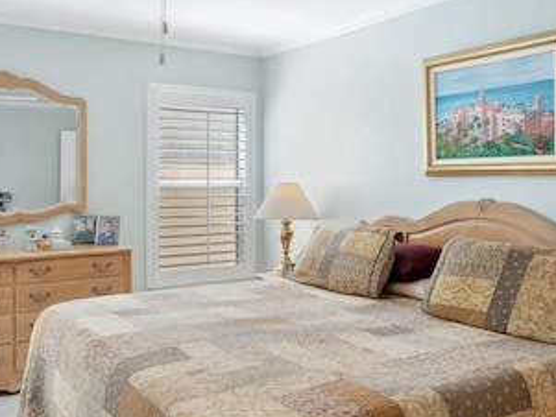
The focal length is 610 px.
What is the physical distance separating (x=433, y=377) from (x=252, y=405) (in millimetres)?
629

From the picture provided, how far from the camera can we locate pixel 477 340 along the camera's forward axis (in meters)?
2.50

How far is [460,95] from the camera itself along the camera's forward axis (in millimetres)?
3546

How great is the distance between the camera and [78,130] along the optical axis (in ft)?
15.2

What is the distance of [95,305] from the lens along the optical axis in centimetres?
302

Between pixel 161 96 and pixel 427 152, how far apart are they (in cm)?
229

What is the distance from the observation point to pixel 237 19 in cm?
434

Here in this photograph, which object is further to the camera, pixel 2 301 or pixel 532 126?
pixel 2 301

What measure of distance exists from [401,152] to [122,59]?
7.63ft

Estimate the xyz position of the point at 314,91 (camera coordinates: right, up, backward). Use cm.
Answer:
(30, 93, -478)

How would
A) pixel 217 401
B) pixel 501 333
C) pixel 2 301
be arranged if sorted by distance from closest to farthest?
pixel 217 401, pixel 501 333, pixel 2 301

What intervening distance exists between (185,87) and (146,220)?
114 centimetres

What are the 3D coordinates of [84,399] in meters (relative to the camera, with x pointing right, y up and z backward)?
(-0.72, -0.70, -2.34)

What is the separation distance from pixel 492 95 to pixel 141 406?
2.50 metres

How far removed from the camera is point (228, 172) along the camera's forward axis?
533cm

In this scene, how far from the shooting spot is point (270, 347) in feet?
7.82

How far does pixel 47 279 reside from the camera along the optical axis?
4138 mm

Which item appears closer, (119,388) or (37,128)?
(119,388)

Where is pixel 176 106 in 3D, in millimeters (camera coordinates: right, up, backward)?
(-831, 853, -5035)

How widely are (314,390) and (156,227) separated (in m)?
3.31

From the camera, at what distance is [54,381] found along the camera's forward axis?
8.91 feet

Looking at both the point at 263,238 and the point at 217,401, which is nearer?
the point at 217,401

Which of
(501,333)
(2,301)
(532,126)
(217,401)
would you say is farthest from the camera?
(2,301)
